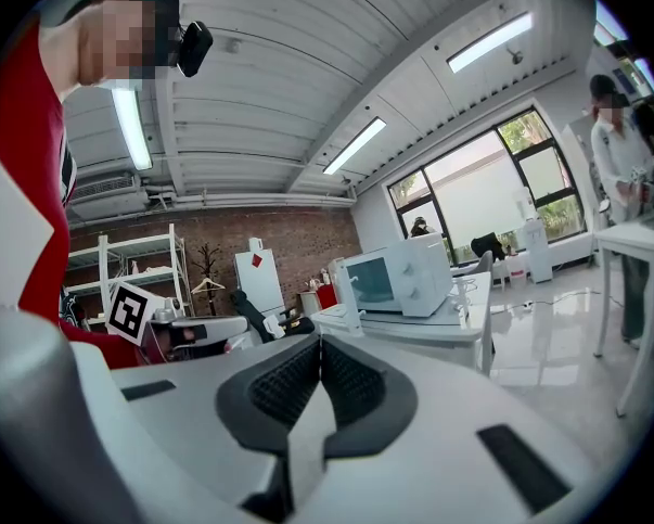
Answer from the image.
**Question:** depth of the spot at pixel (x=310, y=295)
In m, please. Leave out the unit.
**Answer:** 2.67

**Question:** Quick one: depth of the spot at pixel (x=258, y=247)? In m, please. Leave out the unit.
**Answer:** 2.27

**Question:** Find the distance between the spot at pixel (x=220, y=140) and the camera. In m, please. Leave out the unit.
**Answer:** 1.55

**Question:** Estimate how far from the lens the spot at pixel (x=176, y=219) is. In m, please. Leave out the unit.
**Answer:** 2.05

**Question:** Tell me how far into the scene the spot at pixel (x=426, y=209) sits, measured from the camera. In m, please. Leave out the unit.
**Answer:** 3.01

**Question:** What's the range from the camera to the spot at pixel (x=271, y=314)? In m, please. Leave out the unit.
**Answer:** 2.12

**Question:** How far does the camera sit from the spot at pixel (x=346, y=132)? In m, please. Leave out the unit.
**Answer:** 2.06

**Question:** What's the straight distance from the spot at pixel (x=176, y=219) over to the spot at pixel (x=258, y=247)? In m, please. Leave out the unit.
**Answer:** 1.56

